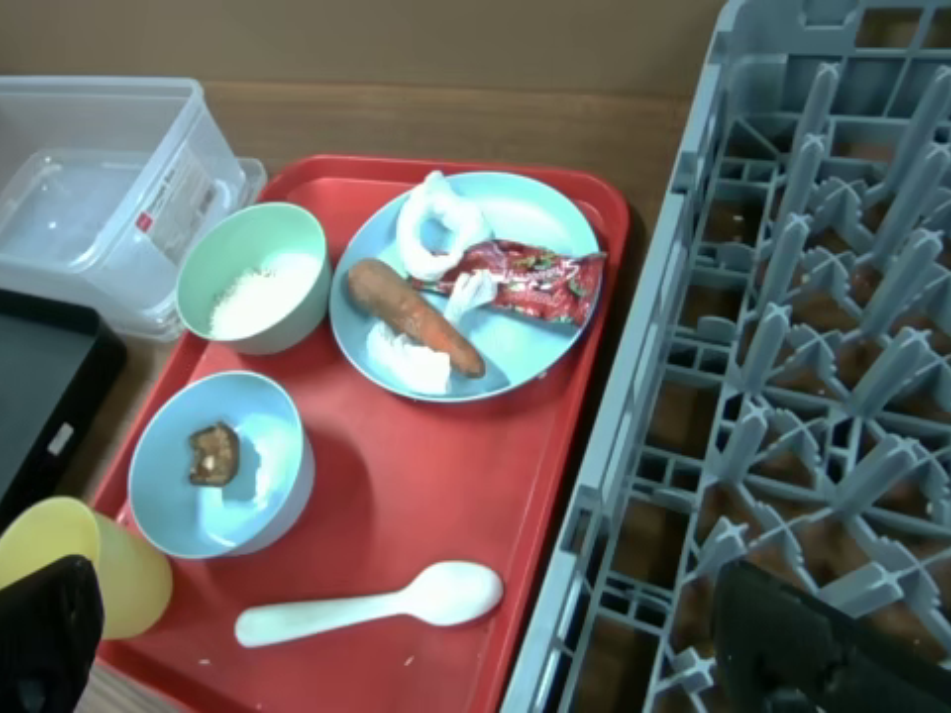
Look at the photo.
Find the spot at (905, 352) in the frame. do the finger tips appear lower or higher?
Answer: lower
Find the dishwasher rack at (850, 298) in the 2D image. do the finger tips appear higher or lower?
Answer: lower
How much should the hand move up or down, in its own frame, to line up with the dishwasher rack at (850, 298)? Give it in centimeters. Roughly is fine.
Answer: 5 centimeters down
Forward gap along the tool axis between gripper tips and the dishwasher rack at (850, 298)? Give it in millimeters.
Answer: 275 millimeters
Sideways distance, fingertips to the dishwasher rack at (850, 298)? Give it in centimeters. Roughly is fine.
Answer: 25 centimeters right
